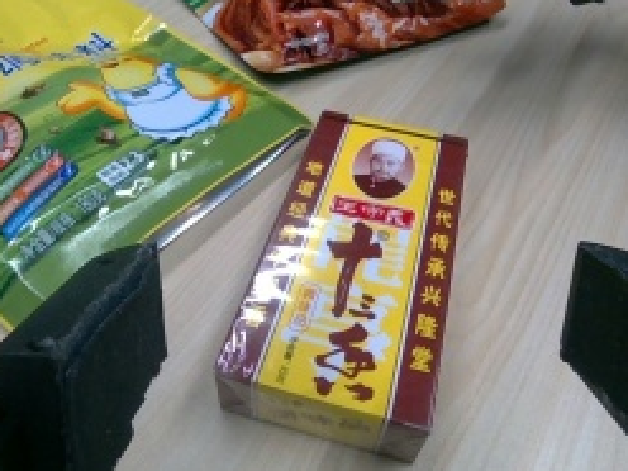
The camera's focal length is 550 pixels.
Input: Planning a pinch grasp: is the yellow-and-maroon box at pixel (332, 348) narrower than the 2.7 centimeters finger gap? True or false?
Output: false
